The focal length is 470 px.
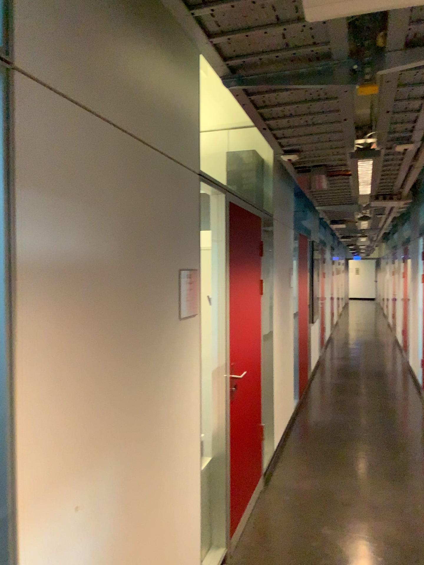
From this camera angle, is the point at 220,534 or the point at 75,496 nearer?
the point at 75,496

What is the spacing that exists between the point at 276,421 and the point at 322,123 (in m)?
3.27

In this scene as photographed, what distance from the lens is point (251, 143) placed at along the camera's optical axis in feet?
14.3

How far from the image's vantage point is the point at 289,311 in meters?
4.97

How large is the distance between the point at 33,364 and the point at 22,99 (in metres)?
0.61

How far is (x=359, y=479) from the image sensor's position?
12.4 feet

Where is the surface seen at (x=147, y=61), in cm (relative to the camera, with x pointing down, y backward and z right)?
(-79, -173, -23)

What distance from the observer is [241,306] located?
10.4 ft

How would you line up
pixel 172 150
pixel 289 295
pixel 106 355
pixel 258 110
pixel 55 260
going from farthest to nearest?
pixel 289 295 → pixel 172 150 → pixel 258 110 → pixel 106 355 → pixel 55 260

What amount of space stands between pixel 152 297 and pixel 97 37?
2.93ft

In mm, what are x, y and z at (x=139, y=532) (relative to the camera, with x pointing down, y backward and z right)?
(901, -1657, -254)

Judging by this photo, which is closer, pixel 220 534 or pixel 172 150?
pixel 172 150

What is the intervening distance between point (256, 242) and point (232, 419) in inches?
50.0

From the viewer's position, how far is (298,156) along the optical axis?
2.56 metres

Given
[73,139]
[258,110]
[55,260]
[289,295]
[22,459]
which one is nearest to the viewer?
[22,459]

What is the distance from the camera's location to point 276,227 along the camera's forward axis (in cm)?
455

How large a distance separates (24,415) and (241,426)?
7.69ft

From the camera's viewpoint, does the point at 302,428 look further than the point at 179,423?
Yes

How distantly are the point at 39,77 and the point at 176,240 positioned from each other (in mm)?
1004

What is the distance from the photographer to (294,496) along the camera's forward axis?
137 inches

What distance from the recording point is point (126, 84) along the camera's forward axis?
1560mm

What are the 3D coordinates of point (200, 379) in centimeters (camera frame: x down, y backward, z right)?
(54, -247, -5)

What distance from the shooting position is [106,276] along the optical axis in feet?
4.75
